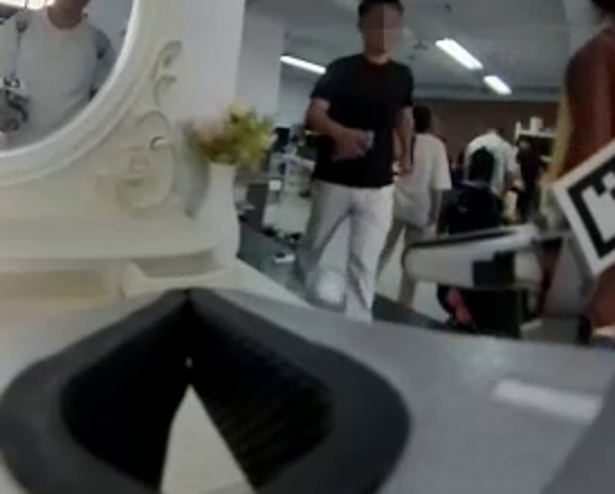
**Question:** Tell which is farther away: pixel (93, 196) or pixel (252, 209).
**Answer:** Out of pixel (93, 196) and pixel (252, 209), the one further from the camera is pixel (252, 209).

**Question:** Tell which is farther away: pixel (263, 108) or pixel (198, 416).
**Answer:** Out of pixel (263, 108) and pixel (198, 416), the one further from the camera is pixel (263, 108).

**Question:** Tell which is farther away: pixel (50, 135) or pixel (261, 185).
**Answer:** Out of pixel (50, 135) and pixel (261, 185), the one further from the camera is pixel (261, 185).

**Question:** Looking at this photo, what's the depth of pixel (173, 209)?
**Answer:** The estimated depth of pixel (173, 209) from the camera is 65 centimetres.

